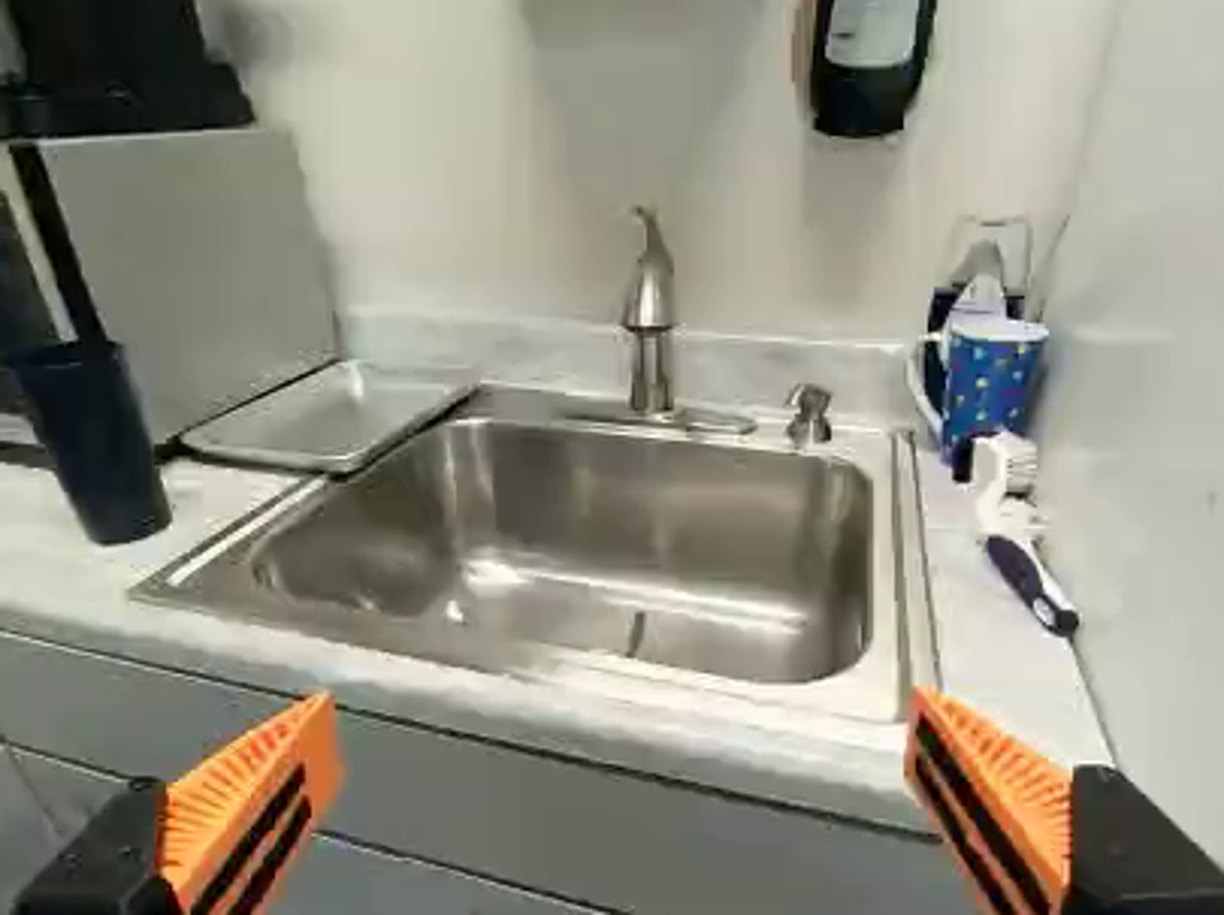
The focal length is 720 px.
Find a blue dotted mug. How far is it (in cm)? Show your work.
Pixel: (989, 351)
Edge pixels: (960, 445), (989, 315)
Size in pixels = √((989 - 960)² + (445 - 315)²) = 133 px
Real size ≈ 13.1 cm
Depth = focal length · real size / size in pixels = 720 · 13.1 / 133 = 70.9 cm
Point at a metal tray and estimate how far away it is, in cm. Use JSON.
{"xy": [336, 418], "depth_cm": 91.4}
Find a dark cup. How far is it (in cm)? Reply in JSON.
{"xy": [83, 409], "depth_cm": 58.5}
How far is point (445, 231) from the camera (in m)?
0.975
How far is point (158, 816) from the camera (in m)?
0.124
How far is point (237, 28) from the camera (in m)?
0.910
